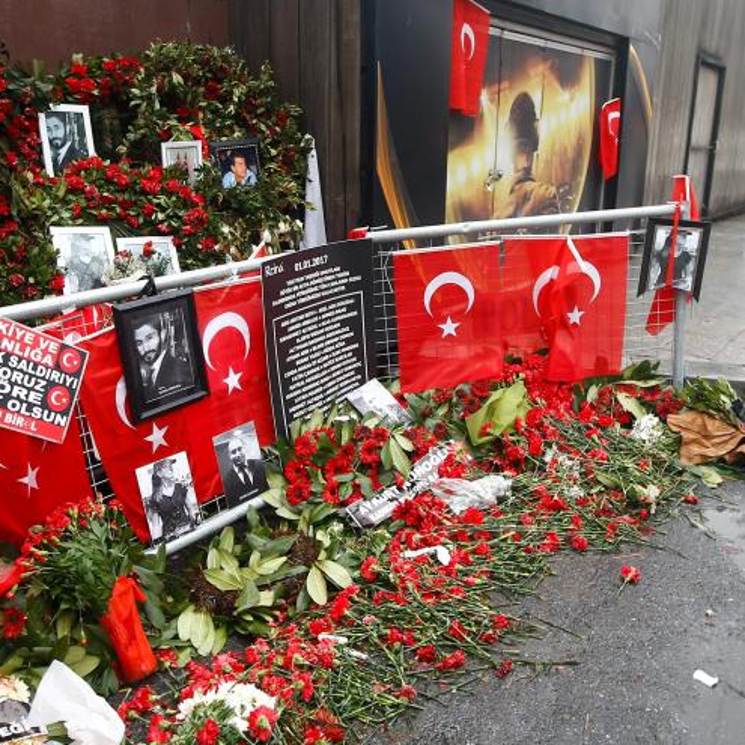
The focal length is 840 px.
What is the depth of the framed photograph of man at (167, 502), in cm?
354.7
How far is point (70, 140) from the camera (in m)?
4.332
